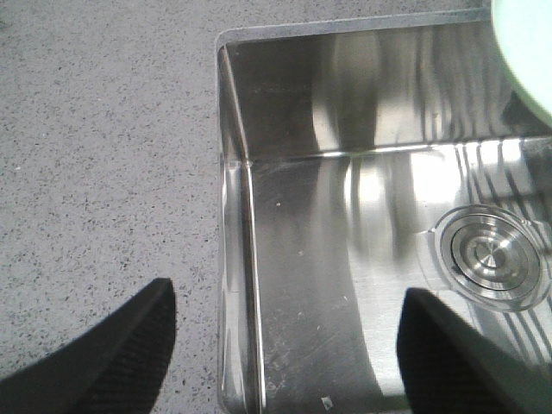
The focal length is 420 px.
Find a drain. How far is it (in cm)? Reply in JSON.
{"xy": [489, 247], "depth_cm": 50.2}
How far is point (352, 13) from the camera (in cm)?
42.2
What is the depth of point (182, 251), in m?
0.287
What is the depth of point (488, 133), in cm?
56.7
